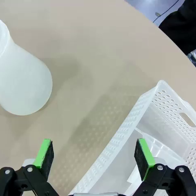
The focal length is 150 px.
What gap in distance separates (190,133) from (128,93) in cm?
17.6

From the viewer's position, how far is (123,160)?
0.27 meters

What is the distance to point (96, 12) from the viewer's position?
302 millimetres

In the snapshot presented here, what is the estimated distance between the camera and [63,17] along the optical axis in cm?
28.2

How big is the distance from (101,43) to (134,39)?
0.268ft

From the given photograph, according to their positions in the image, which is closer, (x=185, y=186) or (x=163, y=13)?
(x=185, y=186)

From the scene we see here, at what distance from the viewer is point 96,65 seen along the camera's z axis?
0.28 m

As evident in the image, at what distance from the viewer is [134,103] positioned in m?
0.29

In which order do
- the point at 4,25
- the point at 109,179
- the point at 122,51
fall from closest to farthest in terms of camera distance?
the point at 4,25
the point at 109,179
the point at 122,51

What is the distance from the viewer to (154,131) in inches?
11.42

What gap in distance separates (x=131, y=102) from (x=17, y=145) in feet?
0.75

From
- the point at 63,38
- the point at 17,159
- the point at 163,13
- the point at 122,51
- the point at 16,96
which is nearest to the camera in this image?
the point at 16,96

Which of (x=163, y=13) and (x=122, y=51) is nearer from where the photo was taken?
(x=122, y=51)

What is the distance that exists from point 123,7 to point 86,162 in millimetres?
364

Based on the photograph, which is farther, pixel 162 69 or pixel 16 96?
pixel 162 69

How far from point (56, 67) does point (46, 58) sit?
2.6cm

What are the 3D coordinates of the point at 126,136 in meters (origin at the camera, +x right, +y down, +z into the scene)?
(0.040, 0.053, 0.199)

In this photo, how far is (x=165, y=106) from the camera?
26.9 centimetres

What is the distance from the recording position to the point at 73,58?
0.27 m

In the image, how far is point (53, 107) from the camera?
0.826 feet

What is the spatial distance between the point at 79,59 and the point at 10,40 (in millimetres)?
183

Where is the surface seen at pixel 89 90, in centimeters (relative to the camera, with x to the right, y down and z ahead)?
(-1.5, -1.3, 27.1)

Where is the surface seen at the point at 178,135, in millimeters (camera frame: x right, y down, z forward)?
(189, 88, 305)
